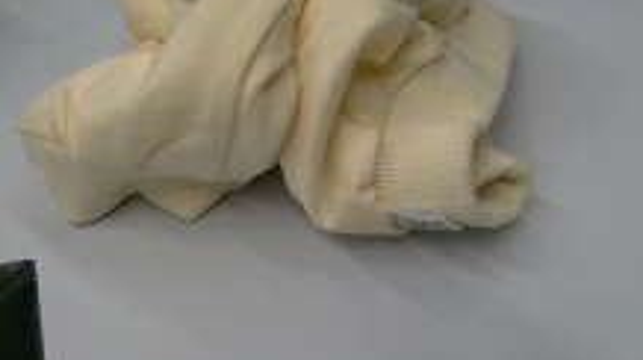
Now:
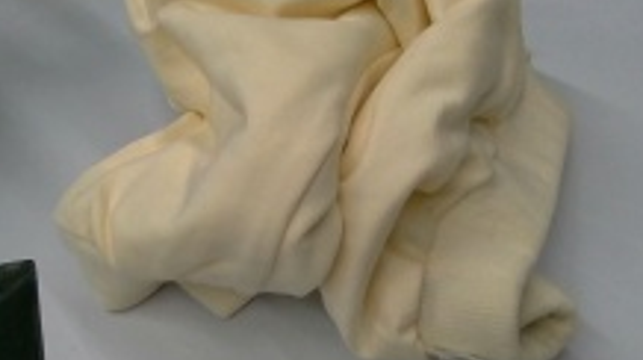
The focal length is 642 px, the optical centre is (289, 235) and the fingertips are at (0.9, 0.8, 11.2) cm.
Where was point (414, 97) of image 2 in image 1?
out of view
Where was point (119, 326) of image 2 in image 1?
[85, 237]
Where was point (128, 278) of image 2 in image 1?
[91, 174]
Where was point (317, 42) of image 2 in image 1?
out of view
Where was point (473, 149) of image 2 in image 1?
[421, 25]
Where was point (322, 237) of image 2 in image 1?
[279, 93]
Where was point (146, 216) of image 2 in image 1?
[107, 98]
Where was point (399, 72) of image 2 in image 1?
out of view
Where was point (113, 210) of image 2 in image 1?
[76, 104]
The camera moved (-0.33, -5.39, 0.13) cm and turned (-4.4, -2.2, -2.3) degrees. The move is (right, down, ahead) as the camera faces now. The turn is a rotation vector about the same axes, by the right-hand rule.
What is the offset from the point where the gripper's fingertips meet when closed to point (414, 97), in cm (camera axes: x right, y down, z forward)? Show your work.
Match in image 1: out of view, so can't triangulate
Depth by eye ≈ 17.9 cm
Right of the camera = (x - centre x) · depth / focal length = (414 - 289) · 17.9 / 642 = 3.5 cm
Down from the camera = (y - centre y) · depth / focal length = (97 - 235) · 17.9 / 642 = -3.8 cm
From the fingertips = (right, down, depth) - fingertips = (3.5, -3.8, 17.9) - (0.9, 0.8, 11.2) = (2.6, -4.6, 6.7) cm
Between the fingers? no
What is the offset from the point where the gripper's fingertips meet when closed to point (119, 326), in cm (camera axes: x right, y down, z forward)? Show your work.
Match in image 1: (85, 237)
Lens distortion: small
With the camera's turn undone = (85, 237) rotated by (4.4, 2.2, 2.3) degrees = (112, 180)
Parallax in y = 180 - 326 = -146 px
Pixels from centre = 180 - 235 = -55 px
Depth = (focal length · move down - pixels from centre · move ahead) / parallax = (642 · (-5.39) - (-55) · 0.13) / (-146) = (-3460.38 - (-7.15)) / (-146) = -3453.23 / (-146) = 23.7 cm
Right of the camera = (x - centre x) · depth / focal length = (119 - 289) · 23.7 / 642 = -6.3 cm
Down from the camera = (y - centre y) · depth / focal length = (326 - 235) · 23.7 / 642 = 3.4 cm
From the fingertips = (right, down, depth) - fingertips = (-6.3, 3.4, 23.7) - (0.9, 0.8, 11.2) = (-7.2, 2.6, 12.5) cm
Between the fingers? no
